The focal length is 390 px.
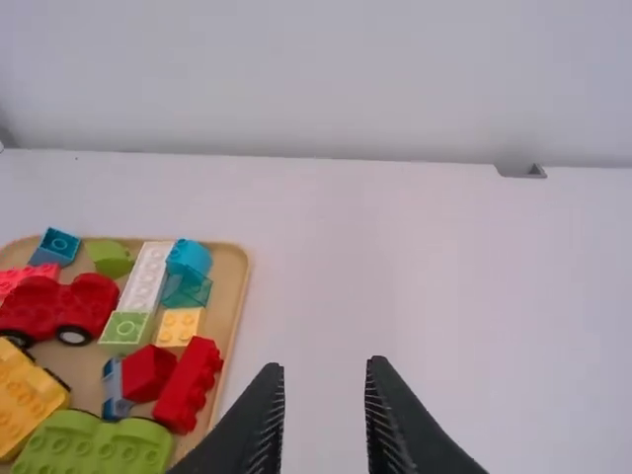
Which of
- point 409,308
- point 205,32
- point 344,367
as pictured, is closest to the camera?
point 344,367

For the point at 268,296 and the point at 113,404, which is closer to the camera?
the point at 113,404

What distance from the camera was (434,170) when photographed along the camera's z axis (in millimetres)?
544

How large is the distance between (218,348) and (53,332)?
14.1 centimetres

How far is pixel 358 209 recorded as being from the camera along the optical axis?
478 mm

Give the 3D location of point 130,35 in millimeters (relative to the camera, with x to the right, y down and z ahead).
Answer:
(-244, -259, 480)

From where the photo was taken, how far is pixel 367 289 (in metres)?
0.387

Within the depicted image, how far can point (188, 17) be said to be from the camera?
463 mm

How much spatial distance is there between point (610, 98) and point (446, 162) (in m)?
0.219

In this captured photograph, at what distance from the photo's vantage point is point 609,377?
321 millimetres

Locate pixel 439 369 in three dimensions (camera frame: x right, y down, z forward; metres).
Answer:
(0.098, 0.109, 0.326)

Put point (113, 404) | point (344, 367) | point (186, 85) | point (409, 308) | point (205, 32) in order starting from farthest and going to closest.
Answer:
point (186, 85)
point (205, 32)
point (409, 308)
point (344, 367)
point (113, 404)

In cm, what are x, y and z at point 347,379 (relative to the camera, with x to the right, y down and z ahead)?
(1.9, 11.5, 32.0)

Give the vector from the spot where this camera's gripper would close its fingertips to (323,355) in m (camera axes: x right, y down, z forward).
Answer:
(-0.001, 0.065, 0.240)

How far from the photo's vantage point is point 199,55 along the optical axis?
0.494m

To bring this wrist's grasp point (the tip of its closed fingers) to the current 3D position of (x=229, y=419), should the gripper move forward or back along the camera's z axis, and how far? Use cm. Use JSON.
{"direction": "back", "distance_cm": 3.0}

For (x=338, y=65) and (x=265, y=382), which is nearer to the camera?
(x=265, y=382)

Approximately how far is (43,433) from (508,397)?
0.343 meters

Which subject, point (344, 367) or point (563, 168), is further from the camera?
point (563, 168)

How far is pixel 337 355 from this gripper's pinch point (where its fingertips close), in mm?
249

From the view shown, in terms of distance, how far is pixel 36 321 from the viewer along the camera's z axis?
1.075ft

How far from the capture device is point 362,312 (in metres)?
0.367

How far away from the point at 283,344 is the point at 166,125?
39.6 cm

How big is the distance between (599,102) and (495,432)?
0.460m

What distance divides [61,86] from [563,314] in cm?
68.0

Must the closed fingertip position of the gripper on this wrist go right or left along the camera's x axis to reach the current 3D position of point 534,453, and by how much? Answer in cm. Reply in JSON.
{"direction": "right", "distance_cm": 15.3}

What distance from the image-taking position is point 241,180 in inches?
20.47
